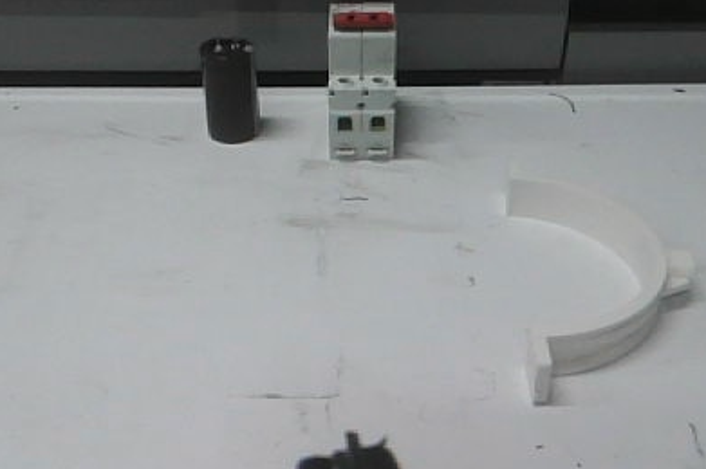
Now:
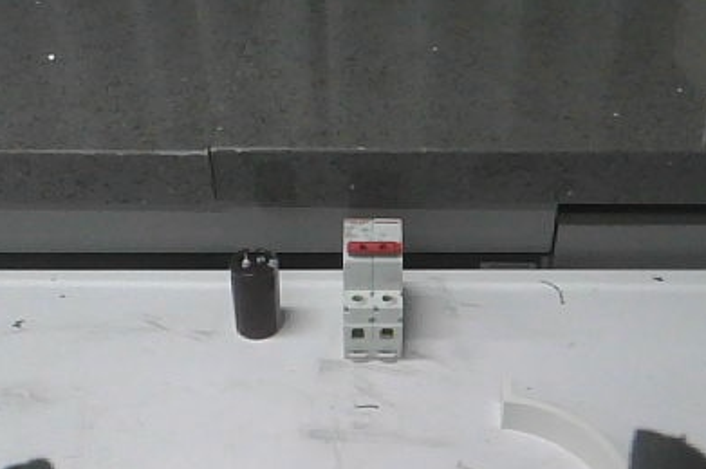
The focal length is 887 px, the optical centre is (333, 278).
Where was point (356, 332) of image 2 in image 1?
[343, 123]
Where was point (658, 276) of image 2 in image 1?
[678, 89]
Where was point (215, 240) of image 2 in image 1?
[187, 54]
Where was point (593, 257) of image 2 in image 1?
[606, 70]
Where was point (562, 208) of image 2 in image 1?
[574, 8]
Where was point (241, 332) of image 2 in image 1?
[214, 137]
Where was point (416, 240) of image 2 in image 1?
[411, 51]
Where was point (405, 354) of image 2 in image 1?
[398, 154]
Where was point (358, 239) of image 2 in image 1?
[345, 11]
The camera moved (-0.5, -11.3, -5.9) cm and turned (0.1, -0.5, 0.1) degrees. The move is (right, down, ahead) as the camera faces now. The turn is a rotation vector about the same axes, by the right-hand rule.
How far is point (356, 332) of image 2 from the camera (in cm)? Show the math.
Match in image 1: (343, 123)
Lens distortion: small
Without the rotation = (343, 123) rotated by (-0.1, 0.5, -0.1) degrees = (350, 125)
Disparity in y = 125 - 332 = -207 px
Pixels from centre = 125 - 278 = -153 px
Depth = (focal length · move down - pixels from centre · move ahead) / disparity = (887 · (-11.3) - (-153) · (-5.9)) / (-207) = (-10023.1 - 902.7) / (-207) = -10925.8 / (-207) = 52.8 cm
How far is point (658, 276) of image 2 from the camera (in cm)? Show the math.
Match in image 1: (678, 89)
Lens distortion: small
Without the rotation = (678, 89) rotated by (-0.1, 0.5, -0.1) degrees = (686, 89)
Disparity in y = 89 - 276 = -187 px
Pixels from centre = 89 - 278 = -189 px
Depth = (focal length · move down - pixels from centre · move ahead) / disparity = (887 · (-11.3) - (-189) · (-5.9)) / (-187) = (-10023.1 - 1115.1) / (-187) = -11138.2 / (-187) = 59.6 cm
